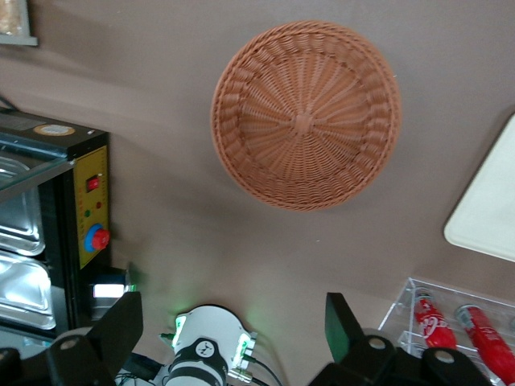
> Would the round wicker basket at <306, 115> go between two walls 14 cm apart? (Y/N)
N.
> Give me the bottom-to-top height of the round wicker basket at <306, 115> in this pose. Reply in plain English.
I'd say 5.7 cm.
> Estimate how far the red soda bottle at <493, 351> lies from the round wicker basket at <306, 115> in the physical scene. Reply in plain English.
Roughly 53.1 cm.
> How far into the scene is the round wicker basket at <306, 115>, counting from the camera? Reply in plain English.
I'd say 52.9 cm.
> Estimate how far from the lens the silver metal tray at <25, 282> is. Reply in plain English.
Depth: 65.1 cm.
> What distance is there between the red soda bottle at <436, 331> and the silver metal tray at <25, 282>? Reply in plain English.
Estimated: 81.3 cm.
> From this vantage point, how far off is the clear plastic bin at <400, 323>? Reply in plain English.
Somewhere near 69.0 cm.
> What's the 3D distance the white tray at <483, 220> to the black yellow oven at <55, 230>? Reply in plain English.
77.0 cm
